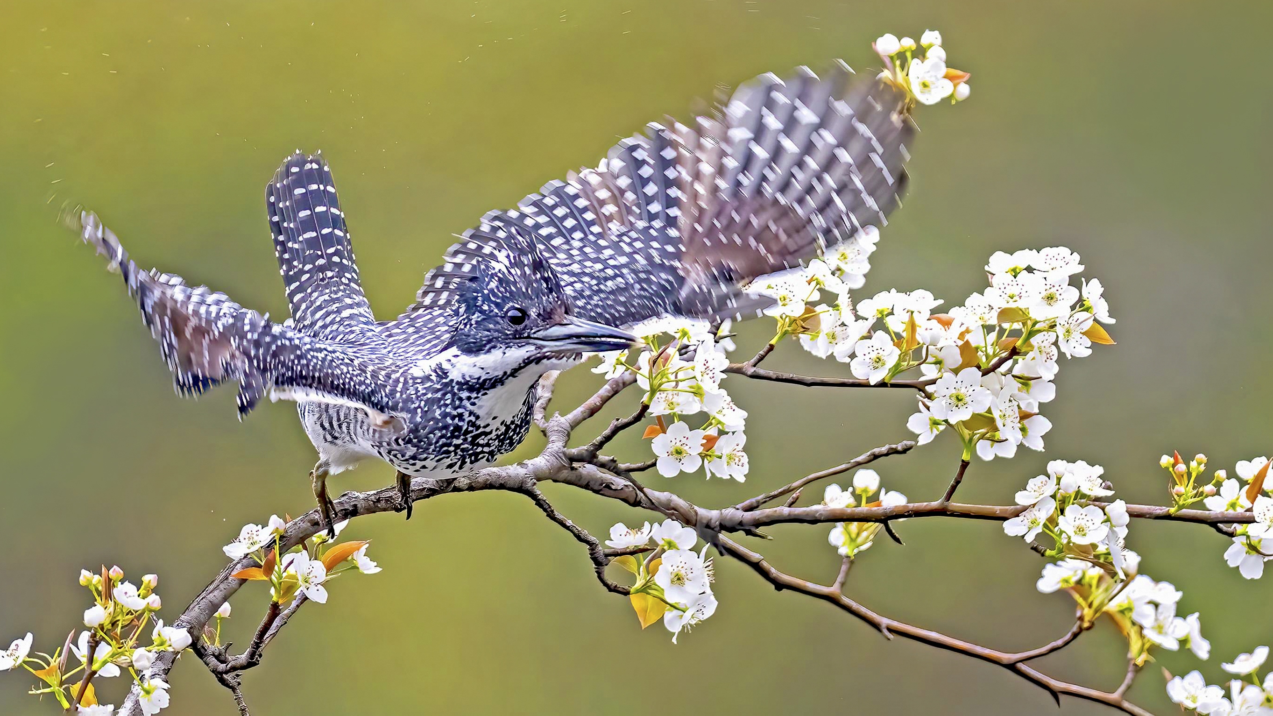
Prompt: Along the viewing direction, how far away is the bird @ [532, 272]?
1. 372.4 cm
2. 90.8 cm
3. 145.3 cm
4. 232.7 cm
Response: 2

